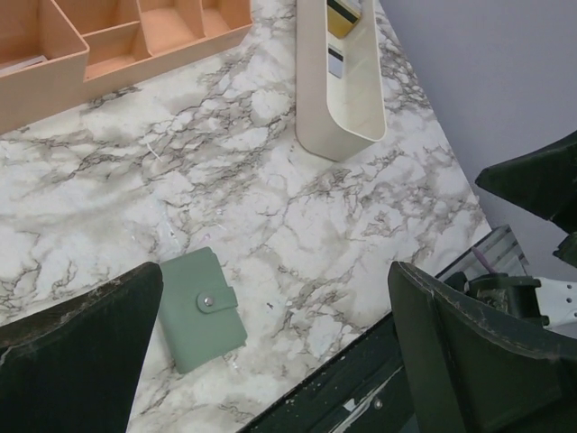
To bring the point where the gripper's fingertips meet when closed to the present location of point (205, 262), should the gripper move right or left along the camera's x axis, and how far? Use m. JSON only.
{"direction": "left", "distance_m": 0.080}

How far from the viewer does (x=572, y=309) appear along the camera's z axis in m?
0.462

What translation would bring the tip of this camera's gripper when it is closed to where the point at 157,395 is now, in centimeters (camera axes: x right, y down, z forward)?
(-11.6, 14.4, 20.9)

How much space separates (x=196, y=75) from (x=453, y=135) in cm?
54.0

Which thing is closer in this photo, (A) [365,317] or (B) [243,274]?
(B) [243,274]

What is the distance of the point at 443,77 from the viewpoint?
763 mm

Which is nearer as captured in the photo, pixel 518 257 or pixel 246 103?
pixel 246 103

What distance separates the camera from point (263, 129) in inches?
20.44

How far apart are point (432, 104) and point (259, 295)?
57.7cm

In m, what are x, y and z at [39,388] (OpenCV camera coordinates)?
(-0.049, 0.034, 0.076)

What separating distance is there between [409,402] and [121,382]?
492 mm

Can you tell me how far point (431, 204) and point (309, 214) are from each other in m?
0.271

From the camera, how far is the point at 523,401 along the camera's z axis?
6.4 centimetres

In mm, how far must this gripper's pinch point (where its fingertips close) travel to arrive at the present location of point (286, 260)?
331

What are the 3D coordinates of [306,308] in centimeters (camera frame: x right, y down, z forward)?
(2.2, 11.2, 47.3)

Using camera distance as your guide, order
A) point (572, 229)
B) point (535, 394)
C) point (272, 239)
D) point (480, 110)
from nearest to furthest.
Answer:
point (535, 394), point (572, 229), point (272, 239), point (480, 110)

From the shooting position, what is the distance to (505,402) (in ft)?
0.228

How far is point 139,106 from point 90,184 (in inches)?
4.25

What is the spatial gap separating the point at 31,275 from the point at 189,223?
15.1 centimetres

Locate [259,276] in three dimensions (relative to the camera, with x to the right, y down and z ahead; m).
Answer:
(-0.034, 0.069, 0.451)

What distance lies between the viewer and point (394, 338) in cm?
53.4

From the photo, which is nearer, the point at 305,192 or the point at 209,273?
the point at 209,273

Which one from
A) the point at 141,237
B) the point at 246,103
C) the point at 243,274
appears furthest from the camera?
the point at 246,103

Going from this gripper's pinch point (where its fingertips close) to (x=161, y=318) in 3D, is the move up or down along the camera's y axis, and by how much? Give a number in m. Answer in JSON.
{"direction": "down", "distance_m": 0.076}

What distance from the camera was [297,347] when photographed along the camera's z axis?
450mm

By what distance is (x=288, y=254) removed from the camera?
1.580ft

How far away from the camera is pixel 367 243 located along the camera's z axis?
1.844ft
